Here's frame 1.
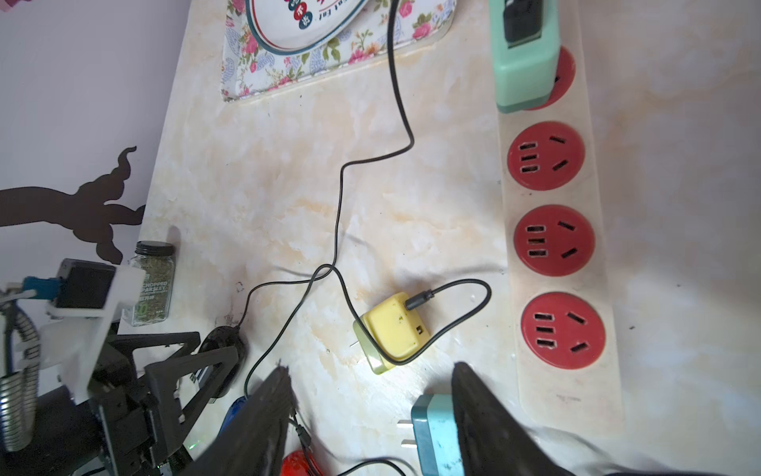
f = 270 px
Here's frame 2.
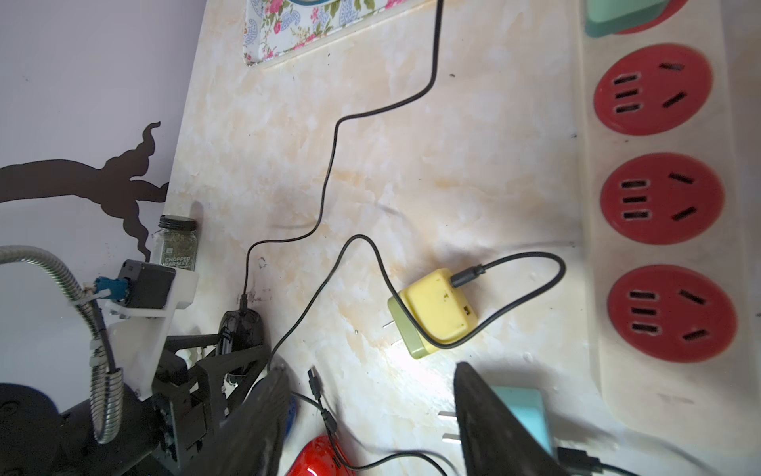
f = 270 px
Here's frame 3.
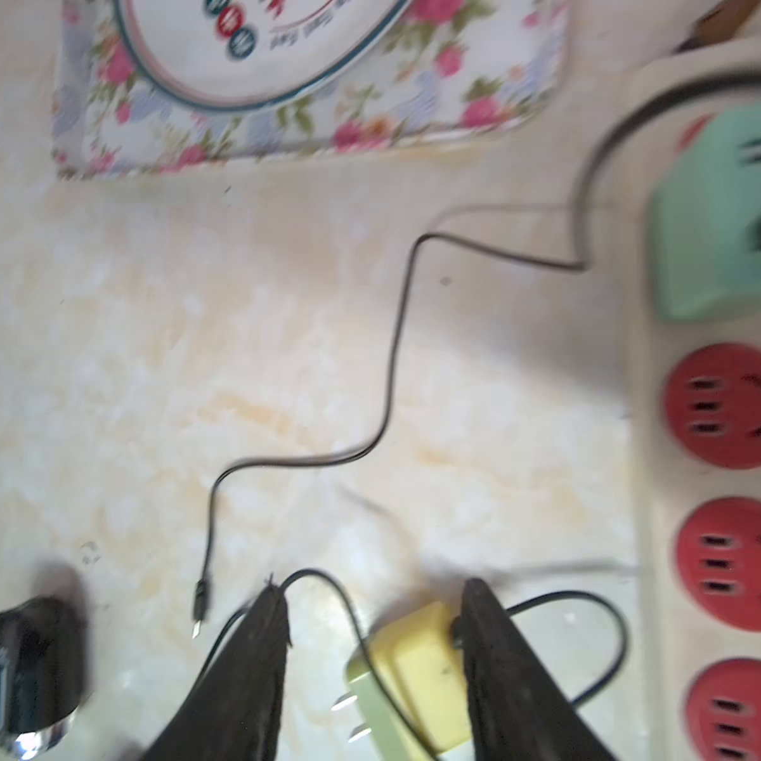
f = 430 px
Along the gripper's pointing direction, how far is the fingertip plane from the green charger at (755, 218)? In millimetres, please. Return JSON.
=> {"result_mm": 34}
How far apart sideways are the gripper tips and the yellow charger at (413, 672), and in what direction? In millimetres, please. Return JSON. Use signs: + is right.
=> {"right_mm": 15}
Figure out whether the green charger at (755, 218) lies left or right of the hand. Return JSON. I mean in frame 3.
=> {"result": "right"}
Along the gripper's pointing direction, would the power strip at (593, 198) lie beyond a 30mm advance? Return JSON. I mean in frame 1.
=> {"result": true}
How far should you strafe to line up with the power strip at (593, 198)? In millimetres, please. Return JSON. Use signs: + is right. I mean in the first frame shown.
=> {"right_mm": 118}
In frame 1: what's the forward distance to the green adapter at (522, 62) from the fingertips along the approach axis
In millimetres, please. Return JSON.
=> {"result_mm": 71}
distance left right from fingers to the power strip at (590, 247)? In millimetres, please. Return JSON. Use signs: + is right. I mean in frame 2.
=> {"right_mm": 106}
